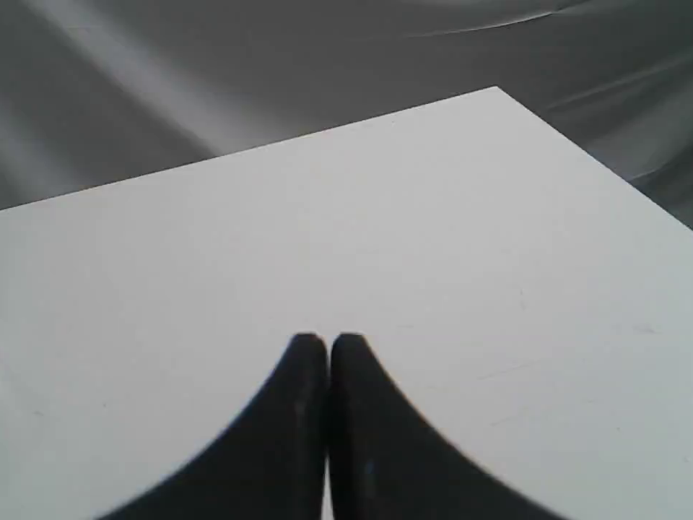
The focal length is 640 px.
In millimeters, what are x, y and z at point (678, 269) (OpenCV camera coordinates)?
(204, 6, 407)

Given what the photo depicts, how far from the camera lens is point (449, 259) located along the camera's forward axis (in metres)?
0.45

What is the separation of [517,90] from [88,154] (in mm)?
758

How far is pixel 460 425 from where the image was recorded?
33.7cm

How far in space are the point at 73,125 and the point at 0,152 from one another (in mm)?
114

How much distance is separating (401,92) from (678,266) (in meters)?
0.78

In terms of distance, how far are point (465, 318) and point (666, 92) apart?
112.4 centimetres

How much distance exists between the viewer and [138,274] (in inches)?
19.62

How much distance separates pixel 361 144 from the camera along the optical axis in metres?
0.63

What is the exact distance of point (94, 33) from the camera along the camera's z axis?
2.985 ft

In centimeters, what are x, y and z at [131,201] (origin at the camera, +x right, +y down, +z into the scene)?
(-20.5, -5.5, 60.6)

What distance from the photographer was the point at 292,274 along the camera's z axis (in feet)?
1.54

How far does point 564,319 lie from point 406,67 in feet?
2.62

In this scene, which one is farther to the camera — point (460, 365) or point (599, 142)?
point (599, 142)

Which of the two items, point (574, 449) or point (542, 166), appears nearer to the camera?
point (574, 449)

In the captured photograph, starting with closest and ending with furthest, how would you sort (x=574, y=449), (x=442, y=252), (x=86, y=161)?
1. (x=574, y=449)
2. (x=442, y=252)
3. (x=86, y=161)

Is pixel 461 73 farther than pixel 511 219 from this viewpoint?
Yes

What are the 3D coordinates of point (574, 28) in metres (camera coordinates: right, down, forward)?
(0.406, -0.414, 1.166)

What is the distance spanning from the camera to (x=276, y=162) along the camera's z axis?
2.066ft

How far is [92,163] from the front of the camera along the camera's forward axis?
1.01 m

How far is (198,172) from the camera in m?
0.64

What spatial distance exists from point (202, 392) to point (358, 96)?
2.642 ft

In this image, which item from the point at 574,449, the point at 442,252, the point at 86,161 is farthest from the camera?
the point at 86,161
